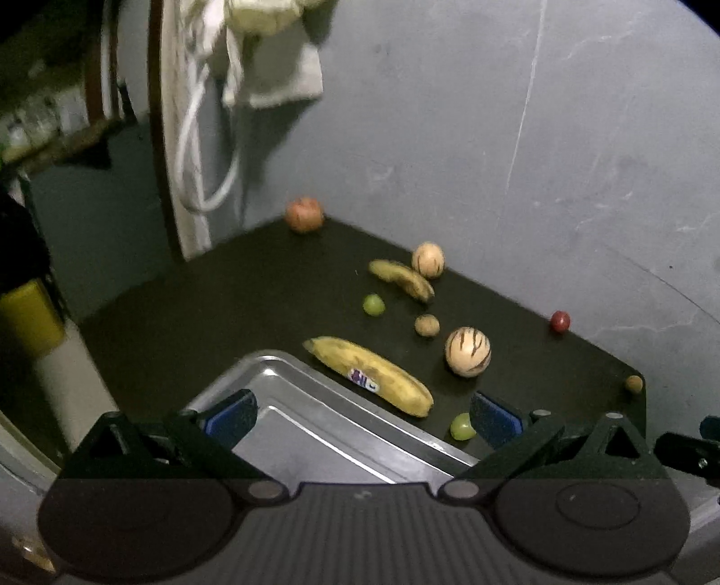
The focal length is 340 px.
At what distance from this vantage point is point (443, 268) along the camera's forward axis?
53.0 centimetres

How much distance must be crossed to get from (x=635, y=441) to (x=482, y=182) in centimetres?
43.4

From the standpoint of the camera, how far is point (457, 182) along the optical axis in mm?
451

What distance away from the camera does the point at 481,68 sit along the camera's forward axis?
13.24 inches

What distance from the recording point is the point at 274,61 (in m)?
0.437

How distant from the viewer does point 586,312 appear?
422 millimetres

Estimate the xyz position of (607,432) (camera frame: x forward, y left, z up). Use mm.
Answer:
(74, -70, -35)

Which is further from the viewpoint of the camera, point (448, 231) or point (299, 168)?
point (299, 168)

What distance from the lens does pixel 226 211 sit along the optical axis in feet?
2.565

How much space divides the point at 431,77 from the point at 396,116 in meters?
0.087

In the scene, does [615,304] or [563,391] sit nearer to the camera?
[563,391]

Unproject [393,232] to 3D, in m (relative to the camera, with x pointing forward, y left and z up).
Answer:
(0.564, -0.048, 0.136)

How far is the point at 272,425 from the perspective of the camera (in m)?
0.294

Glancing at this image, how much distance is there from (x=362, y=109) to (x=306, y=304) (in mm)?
328

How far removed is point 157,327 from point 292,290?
0.190m

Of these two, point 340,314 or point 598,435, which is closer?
point 598,435

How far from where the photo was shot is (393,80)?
413 mm

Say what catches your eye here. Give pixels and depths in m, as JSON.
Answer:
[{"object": "large banana", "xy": [369, 374], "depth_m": 0.323}, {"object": "striped melon", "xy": [468, 351], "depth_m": 0.333}, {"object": "apple", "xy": [305, 214], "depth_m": 0.524}, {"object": "red fruit", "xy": [560, 321], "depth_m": 0.426}, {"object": "metal tray", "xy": [288, 414], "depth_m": 0.305}, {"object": "small banana", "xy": [402, 278], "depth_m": 0.453}]
